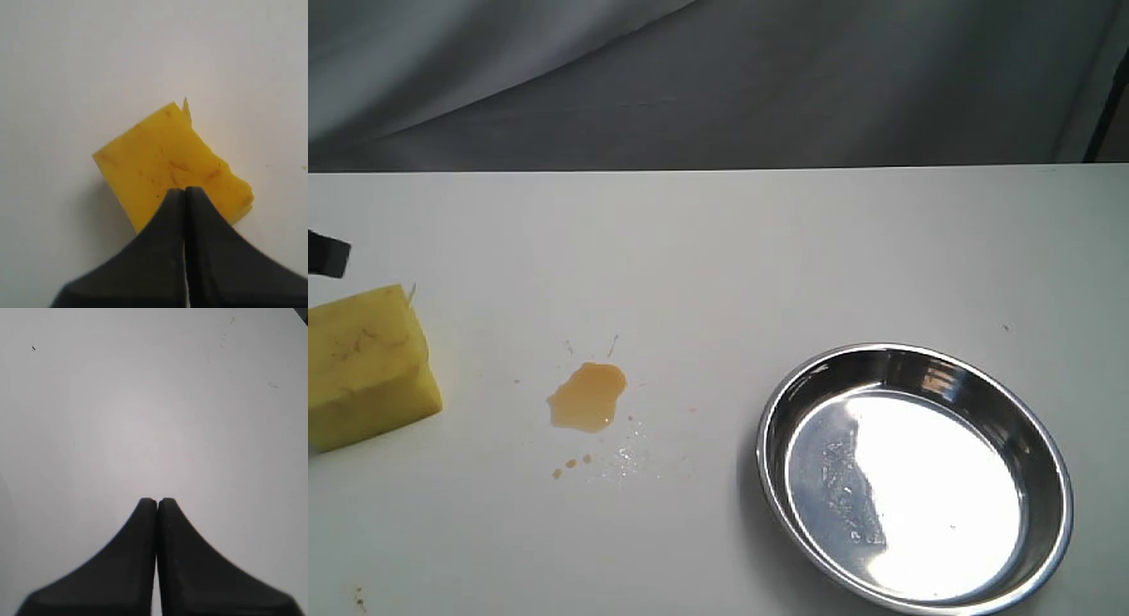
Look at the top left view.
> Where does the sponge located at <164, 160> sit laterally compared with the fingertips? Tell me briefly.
Probably 0.7 inches to the left.
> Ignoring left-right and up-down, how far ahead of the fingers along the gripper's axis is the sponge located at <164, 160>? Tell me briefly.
It's 6.2 inches.
